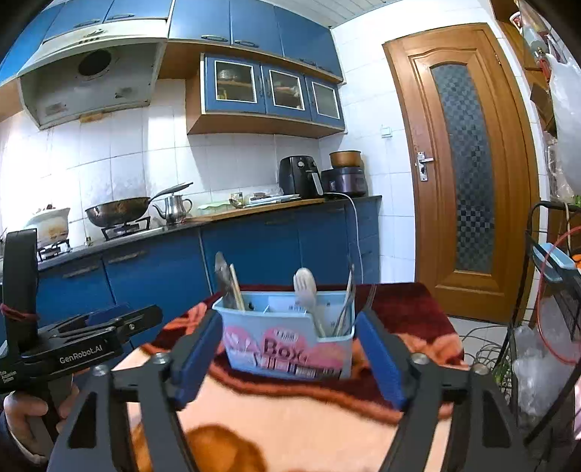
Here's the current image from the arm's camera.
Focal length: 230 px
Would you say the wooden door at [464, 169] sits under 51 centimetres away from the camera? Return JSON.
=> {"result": false}
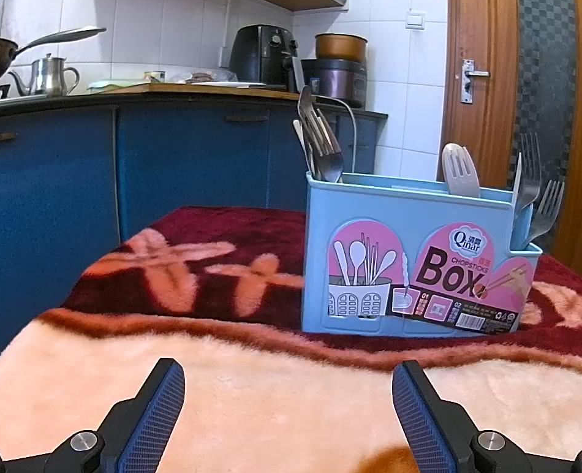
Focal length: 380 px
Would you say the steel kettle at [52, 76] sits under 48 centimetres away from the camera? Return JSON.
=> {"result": false}
